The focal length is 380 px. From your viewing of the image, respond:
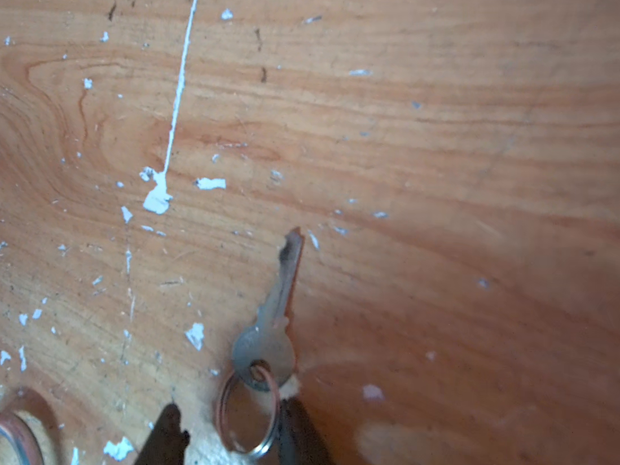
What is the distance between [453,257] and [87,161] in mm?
124

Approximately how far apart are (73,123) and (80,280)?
58 mm

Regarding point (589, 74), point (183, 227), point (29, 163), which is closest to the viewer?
point (589, 74)

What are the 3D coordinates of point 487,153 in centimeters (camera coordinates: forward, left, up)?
(9.6, -3.9, 1.7)

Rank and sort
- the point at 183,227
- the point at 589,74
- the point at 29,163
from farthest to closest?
the point at 29,163
the point at 183,227
the point at 589,74

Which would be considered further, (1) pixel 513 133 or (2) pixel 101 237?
(2) pixel 101 237

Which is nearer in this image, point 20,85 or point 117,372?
point 117,372

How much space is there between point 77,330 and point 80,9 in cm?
12.2

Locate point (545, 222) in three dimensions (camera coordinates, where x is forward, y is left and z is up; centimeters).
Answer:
(9.2, -4.8, 0.3)

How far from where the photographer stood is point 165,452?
0.074 m

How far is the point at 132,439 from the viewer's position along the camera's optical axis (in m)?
0.115

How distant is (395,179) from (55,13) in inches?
6.18

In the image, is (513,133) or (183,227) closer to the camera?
(513,133)

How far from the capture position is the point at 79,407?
12.1 centimetres

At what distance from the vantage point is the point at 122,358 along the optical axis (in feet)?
0.387

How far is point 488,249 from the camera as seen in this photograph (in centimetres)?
9.5

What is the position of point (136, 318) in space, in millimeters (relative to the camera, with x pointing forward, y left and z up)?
(118, 57, -27)

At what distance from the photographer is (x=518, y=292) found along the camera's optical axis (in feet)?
0.305

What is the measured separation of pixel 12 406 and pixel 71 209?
7.4cm

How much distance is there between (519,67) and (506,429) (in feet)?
0.242

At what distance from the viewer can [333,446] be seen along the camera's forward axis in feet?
0.328

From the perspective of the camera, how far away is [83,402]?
12.1 cm

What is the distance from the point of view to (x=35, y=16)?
14.5 cm
